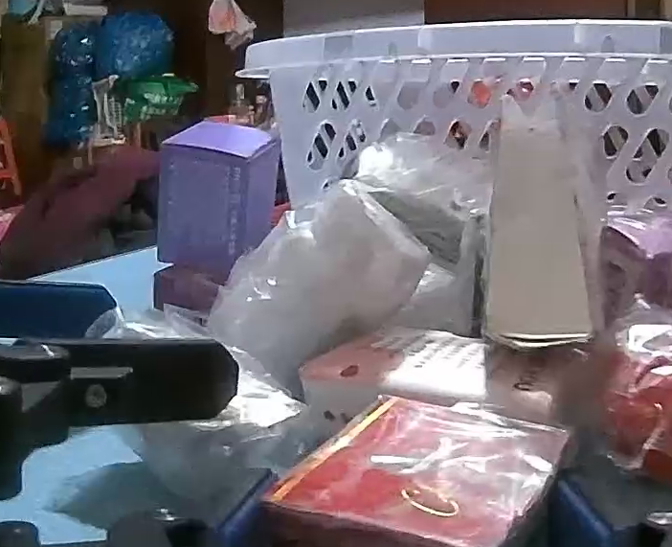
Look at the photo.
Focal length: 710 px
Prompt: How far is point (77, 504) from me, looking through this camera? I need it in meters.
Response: approx. 0.178 meters

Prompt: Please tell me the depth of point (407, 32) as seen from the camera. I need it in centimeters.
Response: approx. 27.4 centimeters

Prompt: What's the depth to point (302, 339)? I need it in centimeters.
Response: approx. 21.7 centimeters

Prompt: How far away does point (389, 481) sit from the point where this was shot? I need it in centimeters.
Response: approx. 12.0 centimeters

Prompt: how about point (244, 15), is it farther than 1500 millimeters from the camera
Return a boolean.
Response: true

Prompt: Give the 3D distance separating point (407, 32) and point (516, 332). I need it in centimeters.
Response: approx. 15.2 centimeters

